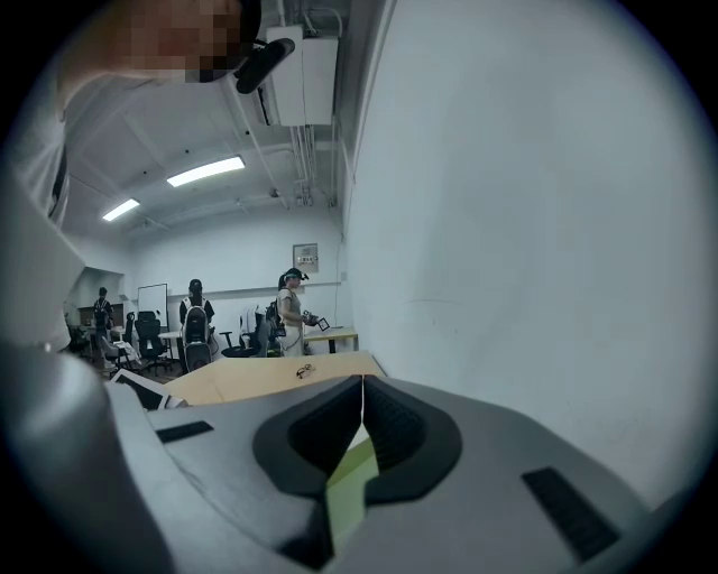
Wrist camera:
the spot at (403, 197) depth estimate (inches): 18.4
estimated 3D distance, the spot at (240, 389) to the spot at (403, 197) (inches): 37.8
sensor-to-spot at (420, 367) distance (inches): 16.1
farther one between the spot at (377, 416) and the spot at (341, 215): spot at (341, 215)
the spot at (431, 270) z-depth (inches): 13.9
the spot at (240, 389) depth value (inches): 22.6
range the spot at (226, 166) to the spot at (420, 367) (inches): 112.1
